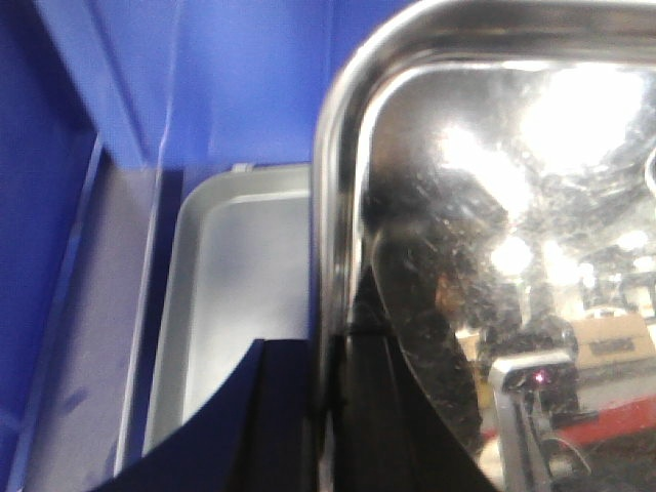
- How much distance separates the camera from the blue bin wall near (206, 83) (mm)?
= 260
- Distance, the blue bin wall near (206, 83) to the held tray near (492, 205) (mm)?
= 184
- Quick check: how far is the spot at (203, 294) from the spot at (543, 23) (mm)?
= 220
